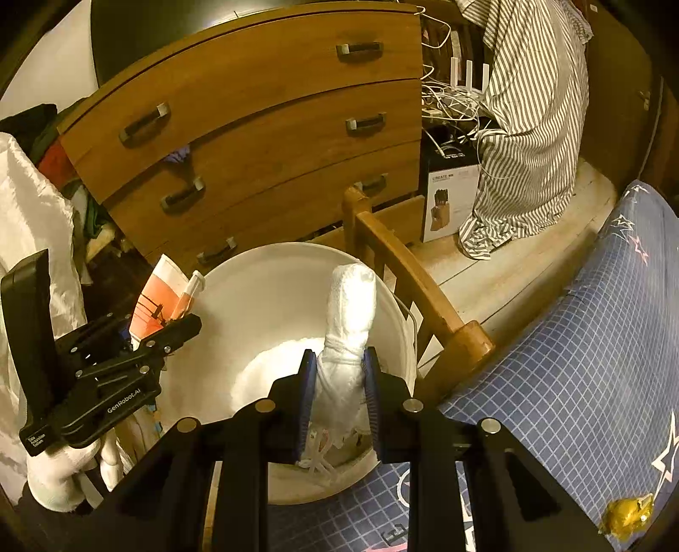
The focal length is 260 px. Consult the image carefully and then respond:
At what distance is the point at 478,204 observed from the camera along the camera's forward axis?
0.841m

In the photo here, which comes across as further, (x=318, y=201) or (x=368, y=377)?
(x=318, y=201)

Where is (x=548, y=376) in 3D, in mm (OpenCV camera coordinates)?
(205, 84, 184)

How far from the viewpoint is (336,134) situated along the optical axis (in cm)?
51.4

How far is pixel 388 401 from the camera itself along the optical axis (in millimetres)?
84

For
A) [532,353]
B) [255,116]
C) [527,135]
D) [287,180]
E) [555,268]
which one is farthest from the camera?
[555,268]

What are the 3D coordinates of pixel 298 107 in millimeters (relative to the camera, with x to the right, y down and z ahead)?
(-82, -367, 426)

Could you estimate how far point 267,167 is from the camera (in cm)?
50.2

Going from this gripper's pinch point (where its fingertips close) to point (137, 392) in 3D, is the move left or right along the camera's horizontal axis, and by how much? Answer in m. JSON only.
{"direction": "left", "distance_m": 0.115}

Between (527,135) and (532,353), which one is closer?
(532,353)

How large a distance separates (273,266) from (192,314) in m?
0.129

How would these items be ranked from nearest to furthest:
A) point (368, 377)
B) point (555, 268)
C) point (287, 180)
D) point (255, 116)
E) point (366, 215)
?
1. point (368, 377)
2. point (366, 215)
3. point (255, 116)
4. point (287, 180)
5. point (555, 268)

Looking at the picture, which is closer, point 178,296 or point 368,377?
point 368,377

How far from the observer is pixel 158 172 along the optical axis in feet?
1.257

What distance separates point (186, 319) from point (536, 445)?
30.9 centimetres

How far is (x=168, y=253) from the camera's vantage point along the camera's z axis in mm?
526

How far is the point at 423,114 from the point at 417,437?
0.774 metres

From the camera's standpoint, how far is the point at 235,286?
0.289 meters

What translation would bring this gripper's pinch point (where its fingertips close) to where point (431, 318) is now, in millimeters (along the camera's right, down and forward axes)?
(84, -10, 104)

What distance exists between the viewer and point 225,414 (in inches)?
11.56

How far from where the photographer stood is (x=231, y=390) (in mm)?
324

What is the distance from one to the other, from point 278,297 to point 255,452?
0.279 meters

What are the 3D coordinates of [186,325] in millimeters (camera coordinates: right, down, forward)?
(-114, 26, 170)

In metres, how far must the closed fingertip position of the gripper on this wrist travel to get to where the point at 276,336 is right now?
0.262

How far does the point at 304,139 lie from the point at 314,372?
0.528 meters

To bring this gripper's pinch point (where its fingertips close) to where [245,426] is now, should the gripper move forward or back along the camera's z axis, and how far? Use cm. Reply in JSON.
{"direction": "back", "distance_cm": 6.2}

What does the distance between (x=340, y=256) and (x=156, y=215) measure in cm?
45.3
